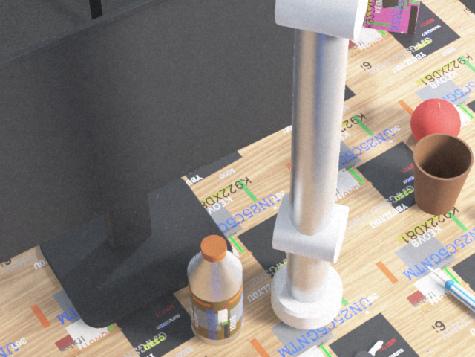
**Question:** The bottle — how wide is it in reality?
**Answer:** 0.06m.

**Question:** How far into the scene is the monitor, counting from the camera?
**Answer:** 1.43m.

